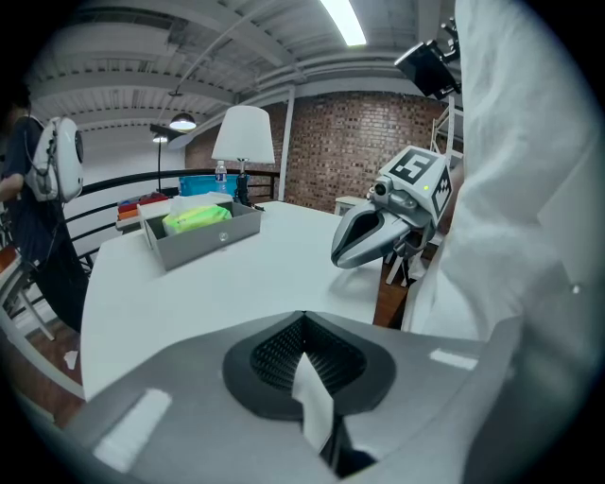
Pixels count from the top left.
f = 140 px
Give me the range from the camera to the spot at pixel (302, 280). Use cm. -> 21.9 cm
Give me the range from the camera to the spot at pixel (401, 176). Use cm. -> 15.2 cm
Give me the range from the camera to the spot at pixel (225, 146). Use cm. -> 34.9 cm
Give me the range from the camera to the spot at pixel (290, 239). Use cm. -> 35.3 cm
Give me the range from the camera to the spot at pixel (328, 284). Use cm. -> 21.7 cm
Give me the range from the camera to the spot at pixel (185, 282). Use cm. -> 17.3 cm
